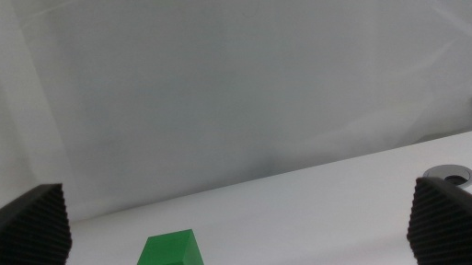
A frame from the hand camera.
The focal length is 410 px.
The sideways correction needed to align the end effector with the green cube is 6.0 cm to the left.
The approach depth from the fingertips to the green cube is about 23.6 cm.
To point right at the green cube, the image-frame shift for the gripper is down.
